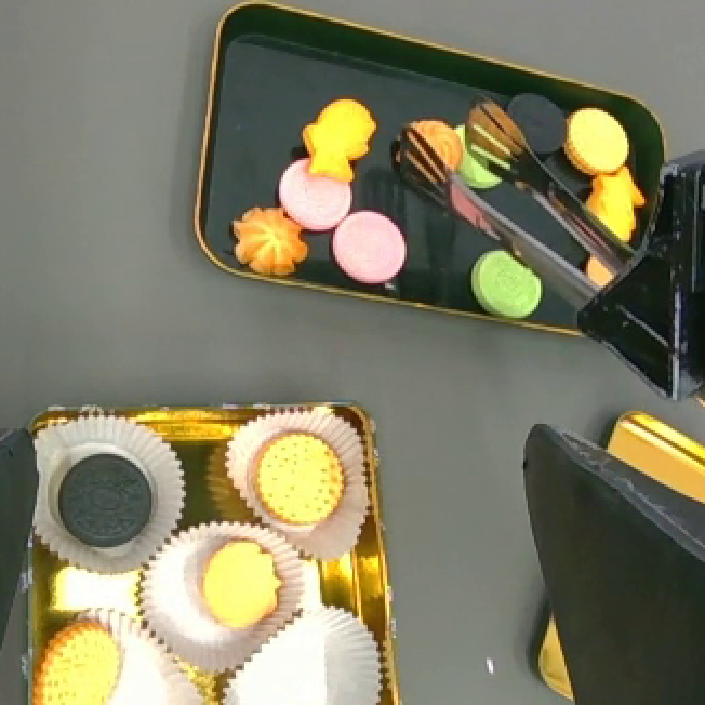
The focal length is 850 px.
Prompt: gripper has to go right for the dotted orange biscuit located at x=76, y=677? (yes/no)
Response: no

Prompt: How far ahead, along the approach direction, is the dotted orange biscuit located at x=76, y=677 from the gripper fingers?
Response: around 44 millimetres

